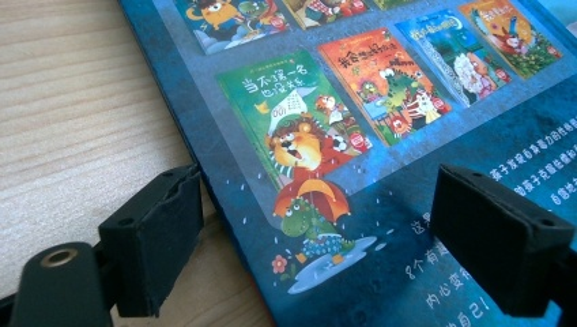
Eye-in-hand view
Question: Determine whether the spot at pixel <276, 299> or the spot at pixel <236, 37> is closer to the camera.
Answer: the spot at pixel <276, 299>

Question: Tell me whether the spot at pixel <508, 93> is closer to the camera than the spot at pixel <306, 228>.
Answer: no

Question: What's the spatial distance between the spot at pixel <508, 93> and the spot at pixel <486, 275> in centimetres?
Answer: around 10.0 centimeters

